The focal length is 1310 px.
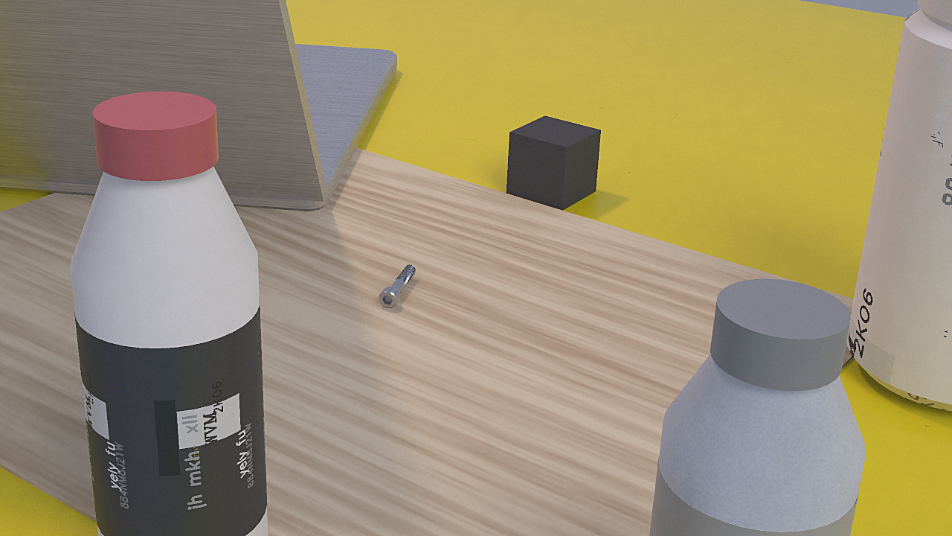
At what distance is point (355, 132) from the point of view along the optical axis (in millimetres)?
680

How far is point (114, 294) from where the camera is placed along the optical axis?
1.056ft

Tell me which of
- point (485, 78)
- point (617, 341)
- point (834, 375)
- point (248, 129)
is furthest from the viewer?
point (485, 78)

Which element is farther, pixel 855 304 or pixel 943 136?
pixel 855 304

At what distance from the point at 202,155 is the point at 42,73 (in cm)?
25.2

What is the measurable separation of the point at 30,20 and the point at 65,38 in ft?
0.05

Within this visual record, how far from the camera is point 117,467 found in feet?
1.13

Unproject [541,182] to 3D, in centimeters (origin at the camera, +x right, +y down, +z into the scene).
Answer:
(3.1, -4.1, 62.9)

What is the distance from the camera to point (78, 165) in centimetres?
60.0

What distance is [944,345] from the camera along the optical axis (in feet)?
1.49

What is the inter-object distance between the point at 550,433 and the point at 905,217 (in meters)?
0.14

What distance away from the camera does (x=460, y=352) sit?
0.49m

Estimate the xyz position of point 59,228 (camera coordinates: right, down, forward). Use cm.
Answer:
(-18.6, -1.8, 58.3)

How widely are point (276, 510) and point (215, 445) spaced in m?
0.06

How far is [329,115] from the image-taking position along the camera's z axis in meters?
0.70

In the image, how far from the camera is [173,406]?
1.097 feet

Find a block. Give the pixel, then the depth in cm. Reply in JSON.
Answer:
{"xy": [552, 161], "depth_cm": 62.1}

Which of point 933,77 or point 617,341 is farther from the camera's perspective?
point 617,341
